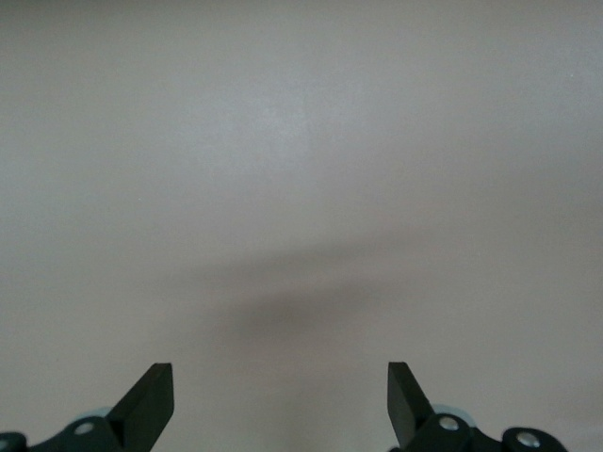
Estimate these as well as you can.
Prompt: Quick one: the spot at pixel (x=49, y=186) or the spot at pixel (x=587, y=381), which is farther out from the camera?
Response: spot at pixel (x=587, y=381)

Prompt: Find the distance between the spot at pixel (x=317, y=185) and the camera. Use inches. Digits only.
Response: 21.9

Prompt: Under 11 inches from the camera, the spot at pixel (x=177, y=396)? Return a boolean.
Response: false

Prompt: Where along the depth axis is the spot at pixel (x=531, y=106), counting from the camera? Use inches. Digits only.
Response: 21.9

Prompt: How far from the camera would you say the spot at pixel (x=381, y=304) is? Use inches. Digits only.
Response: 23.2

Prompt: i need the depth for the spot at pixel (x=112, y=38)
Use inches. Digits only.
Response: 20.2

